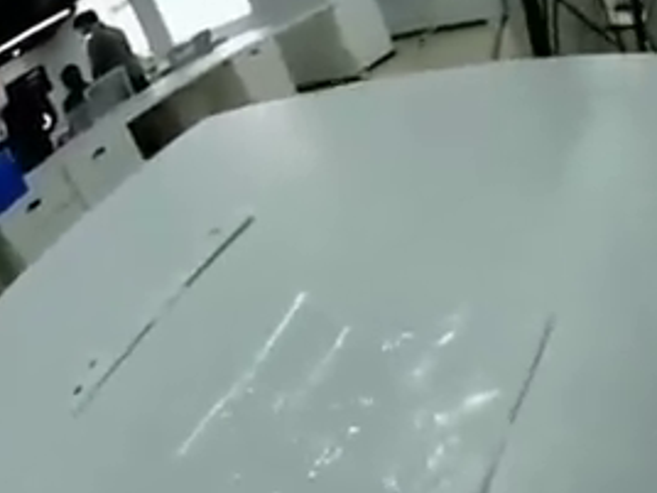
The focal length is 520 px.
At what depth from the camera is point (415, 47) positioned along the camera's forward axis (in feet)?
15.691

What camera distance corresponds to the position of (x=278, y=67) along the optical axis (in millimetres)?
3522

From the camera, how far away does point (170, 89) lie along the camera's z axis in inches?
116.55

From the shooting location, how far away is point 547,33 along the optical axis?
2.970ft

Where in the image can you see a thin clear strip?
[153, 312]

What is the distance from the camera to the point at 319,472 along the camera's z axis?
0.268 meters

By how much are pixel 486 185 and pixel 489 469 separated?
0.288 metres

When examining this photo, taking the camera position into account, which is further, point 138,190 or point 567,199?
point 138,190

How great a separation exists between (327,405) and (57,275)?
66.8cm

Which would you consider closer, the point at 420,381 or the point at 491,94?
the point at 420,381

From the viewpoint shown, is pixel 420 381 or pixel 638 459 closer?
pixel 638 459

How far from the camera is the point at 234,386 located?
36.3cm

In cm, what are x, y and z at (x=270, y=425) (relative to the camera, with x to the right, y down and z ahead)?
(-3.9, 11.1, 31.4)

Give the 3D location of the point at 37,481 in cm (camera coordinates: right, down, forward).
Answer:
(-26.4, 18.7, 36.9)

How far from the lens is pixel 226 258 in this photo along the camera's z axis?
1.761 ft

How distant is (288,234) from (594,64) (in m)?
0.483

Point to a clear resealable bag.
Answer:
[361,410]

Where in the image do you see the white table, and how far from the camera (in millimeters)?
(606, 194), 371 millimeters

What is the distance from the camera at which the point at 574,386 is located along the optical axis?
0.244m

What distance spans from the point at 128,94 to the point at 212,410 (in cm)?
406.6
